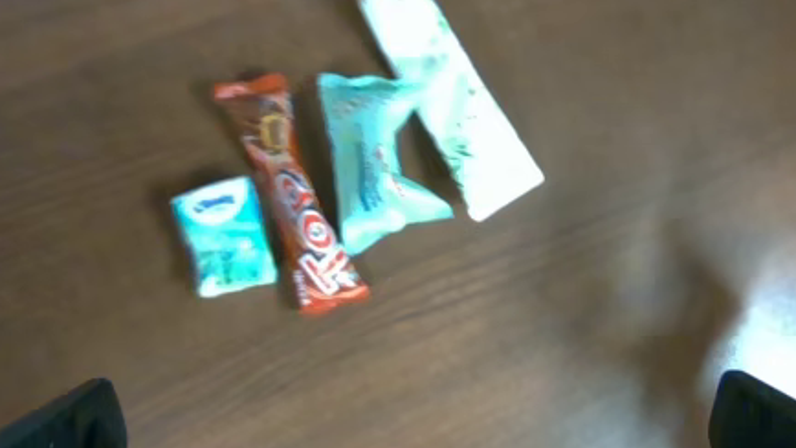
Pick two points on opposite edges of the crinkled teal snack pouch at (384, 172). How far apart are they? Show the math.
Physical span ≈ 11.2 cm
Opposite edges: (363, 78), (398, 230)
Span in the image = √((398 − 363)² + (230 − 78)²) = 156 px
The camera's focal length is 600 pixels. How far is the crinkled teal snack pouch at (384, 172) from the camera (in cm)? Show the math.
Distance from the camera = focal length × physical span ÷ span in the image = 600 × 11.2 ÷ 156 = 43.1 cm
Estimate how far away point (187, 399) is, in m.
0.417
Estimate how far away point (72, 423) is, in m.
0.082
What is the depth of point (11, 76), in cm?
42.3
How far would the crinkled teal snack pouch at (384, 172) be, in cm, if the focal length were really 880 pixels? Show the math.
Distance from the camera = focal length × physical span ÷ span in the image = 880 × 11.2 ÷ 156 = 63.2 cm
